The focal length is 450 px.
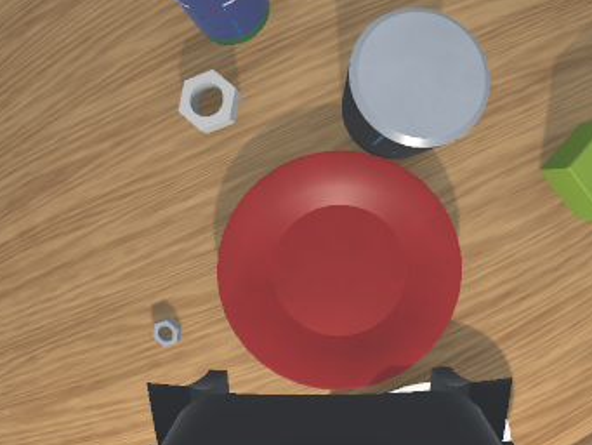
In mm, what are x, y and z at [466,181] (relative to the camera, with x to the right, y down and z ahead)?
(126, -29, 318)

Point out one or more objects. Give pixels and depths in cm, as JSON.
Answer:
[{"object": "can", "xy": [414, 84], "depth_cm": 20.8}, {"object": "nut", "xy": [162, 336], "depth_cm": 33.7}, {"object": "plate", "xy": [339, 270], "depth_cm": 32.5}]

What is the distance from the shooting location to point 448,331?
1.075ft

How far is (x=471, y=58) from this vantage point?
205 mm

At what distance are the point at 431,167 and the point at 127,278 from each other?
9.79 inches

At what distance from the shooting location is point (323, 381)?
0.317m

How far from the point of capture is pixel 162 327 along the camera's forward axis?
34.2cm

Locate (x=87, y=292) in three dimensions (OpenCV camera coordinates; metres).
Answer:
(-0.172, 0.060, 0.344)

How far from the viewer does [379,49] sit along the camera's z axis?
208 mm

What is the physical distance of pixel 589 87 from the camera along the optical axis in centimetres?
30.4

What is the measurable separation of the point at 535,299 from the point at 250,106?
268 mm

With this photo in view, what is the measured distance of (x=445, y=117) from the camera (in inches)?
8.21

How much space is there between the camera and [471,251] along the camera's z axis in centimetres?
32.1
